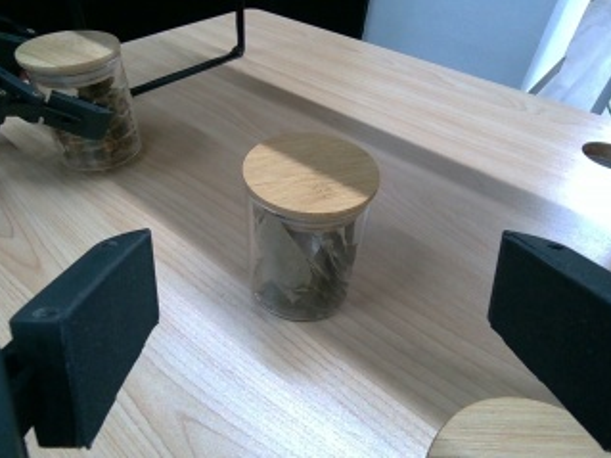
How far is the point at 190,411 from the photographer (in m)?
0.199

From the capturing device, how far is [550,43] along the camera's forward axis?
65.92 inches

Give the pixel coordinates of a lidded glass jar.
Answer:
(119,123)

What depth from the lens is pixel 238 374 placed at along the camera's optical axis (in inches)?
8.45

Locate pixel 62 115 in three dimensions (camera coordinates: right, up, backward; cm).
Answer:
(-16.1, 7.5, -26.6)

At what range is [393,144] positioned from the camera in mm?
387

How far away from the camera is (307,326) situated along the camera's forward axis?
0.784 ft

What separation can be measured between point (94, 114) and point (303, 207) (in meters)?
0.176

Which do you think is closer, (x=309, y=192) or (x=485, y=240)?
(x=309, y=192)

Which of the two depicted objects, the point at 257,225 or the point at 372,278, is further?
the point at 372,278

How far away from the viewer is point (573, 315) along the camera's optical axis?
7.6cm

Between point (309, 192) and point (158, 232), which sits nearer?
point (309, 192)

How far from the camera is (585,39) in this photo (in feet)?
8.355

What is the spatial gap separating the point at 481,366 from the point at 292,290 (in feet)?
0.363

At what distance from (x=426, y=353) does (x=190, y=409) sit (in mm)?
128

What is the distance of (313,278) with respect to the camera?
21.8 cm

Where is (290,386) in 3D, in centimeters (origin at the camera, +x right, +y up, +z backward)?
(-0.8, -8.0, -21.2)

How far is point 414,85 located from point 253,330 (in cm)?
36.7
